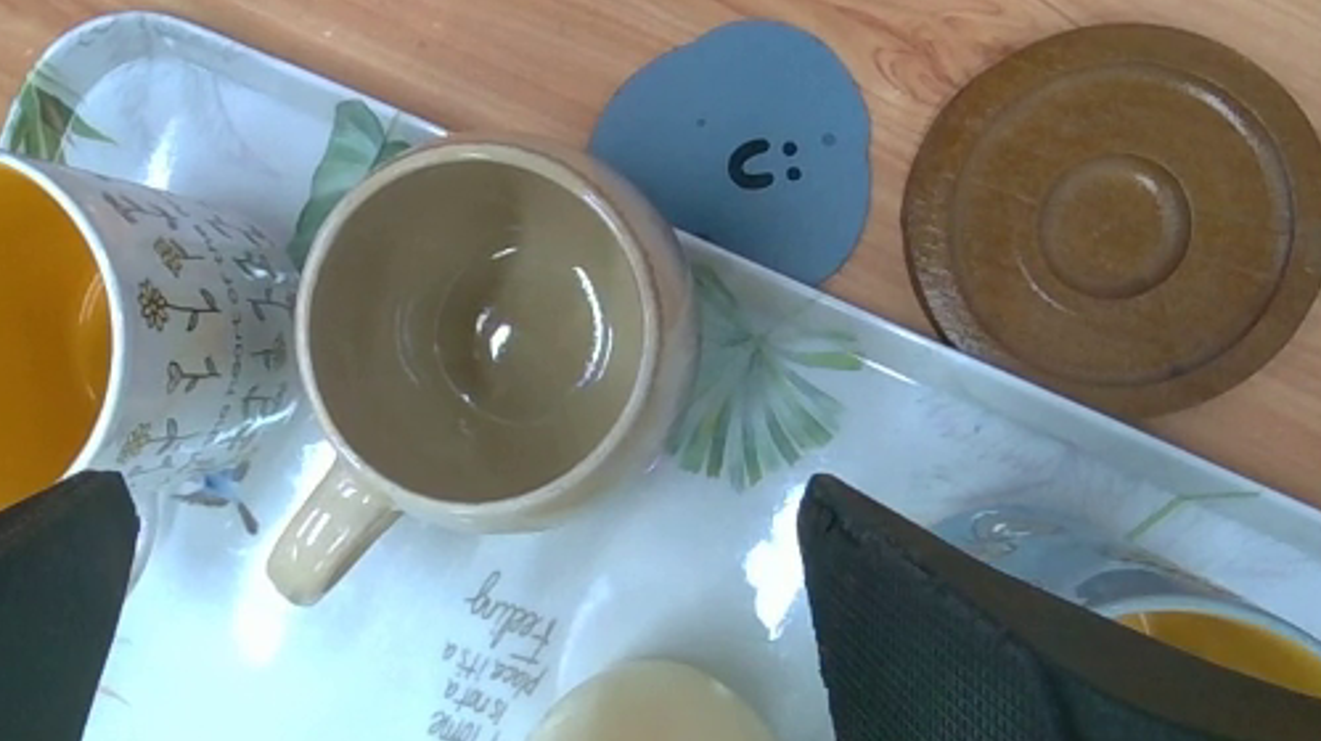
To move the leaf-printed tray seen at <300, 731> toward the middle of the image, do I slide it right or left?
Right.
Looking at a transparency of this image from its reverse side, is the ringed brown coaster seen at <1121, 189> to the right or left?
Left.
